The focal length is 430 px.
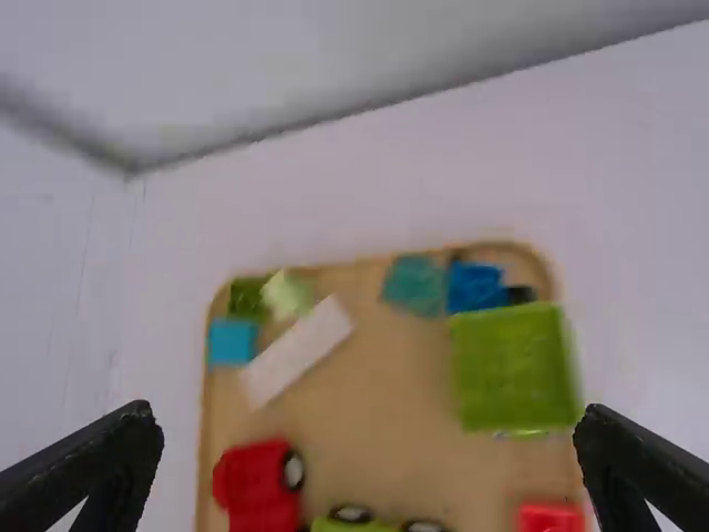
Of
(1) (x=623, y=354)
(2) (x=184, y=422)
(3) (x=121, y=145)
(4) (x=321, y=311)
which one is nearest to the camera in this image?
(1) (x=623, y=354)

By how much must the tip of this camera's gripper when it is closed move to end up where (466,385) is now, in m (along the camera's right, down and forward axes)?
(0.057, 0.030, 0.147)

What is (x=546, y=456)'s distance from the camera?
25.1 centimetres

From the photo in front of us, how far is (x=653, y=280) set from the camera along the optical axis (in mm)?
253

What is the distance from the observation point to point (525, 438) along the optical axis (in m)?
0.258

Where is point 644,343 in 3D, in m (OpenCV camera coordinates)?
(0.162, 0.042, 0.248)

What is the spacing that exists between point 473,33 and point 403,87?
0.069 m

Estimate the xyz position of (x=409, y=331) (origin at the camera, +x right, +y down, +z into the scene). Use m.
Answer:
(0.031, 0.043, 0.300)

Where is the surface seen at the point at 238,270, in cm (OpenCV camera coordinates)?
(-10.8, 0.1, 37.2)

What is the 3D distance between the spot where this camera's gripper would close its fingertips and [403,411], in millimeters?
205

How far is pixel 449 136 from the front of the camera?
0.324 m

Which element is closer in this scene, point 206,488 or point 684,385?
point 684,385

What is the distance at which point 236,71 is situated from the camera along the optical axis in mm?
334

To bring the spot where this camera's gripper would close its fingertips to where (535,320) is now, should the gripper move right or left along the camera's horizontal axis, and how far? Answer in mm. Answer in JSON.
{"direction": "right", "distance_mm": 91}

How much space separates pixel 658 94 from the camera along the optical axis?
27.4 centimetres

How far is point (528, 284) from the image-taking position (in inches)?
10.87

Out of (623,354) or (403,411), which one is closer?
(623,354)

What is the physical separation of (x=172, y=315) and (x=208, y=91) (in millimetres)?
197

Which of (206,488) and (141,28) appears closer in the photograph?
(141,28)

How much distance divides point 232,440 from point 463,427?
19.1 centimetres

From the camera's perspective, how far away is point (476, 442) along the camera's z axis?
0.876 feet

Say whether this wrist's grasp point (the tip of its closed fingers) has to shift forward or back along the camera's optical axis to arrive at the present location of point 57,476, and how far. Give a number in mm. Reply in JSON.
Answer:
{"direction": "back", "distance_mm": 30}

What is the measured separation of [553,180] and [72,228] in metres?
0.392

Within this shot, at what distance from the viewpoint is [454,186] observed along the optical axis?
31.3cm

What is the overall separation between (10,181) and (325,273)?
255mm

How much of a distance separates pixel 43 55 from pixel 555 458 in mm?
433

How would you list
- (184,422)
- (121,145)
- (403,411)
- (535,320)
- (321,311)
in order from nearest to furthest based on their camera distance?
1. (535,320)
2. (403,411)
3. (321,311)
4. (184,422)
5. (121,145)
